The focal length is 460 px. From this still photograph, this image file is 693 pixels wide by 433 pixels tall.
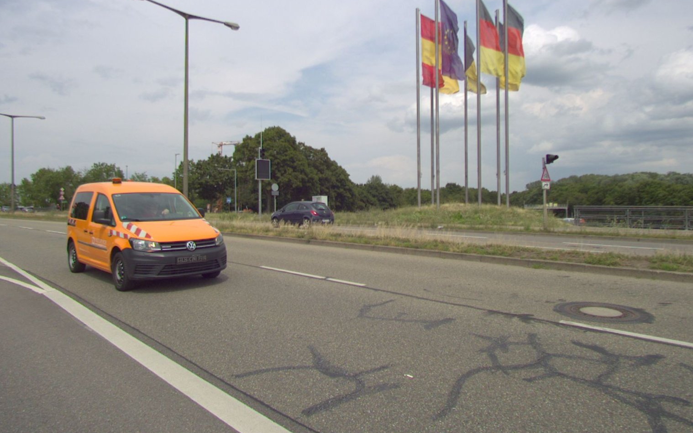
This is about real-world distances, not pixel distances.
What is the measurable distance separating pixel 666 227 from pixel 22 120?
53751 mm

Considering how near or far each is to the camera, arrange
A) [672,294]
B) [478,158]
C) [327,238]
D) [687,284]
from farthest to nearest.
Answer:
[478,158] > [327,238] > [687,284] > [672,294]

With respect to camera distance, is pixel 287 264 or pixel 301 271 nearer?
pixel 301 271

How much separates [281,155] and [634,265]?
5357 centimetres

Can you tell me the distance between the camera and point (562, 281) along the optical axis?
7.74 metres

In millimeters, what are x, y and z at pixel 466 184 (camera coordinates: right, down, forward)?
(12182, -3249, 47116)

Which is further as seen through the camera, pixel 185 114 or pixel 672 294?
pixel 185 114

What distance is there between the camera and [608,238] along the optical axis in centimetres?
1918

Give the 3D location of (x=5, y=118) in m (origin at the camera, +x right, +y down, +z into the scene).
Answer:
(-34.15, -9.54, 43.49)

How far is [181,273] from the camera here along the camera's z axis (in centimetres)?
892

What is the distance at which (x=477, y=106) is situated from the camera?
3924 centimetres

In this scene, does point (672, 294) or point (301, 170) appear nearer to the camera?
point (672, 294)

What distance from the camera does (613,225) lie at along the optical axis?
1969cm

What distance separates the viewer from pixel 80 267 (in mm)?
8429

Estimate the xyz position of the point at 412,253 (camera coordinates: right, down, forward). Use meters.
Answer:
(1.56, 0.86, 10.95)

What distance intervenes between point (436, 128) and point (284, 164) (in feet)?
82.4

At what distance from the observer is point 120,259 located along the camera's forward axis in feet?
25.0

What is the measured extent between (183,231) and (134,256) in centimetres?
111

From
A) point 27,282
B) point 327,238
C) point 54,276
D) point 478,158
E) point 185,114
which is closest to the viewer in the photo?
point 27,282

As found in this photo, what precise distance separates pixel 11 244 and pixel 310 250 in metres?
11.7

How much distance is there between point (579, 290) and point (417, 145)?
37.5 m

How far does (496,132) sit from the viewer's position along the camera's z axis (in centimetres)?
4462

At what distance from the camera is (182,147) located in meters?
20.7
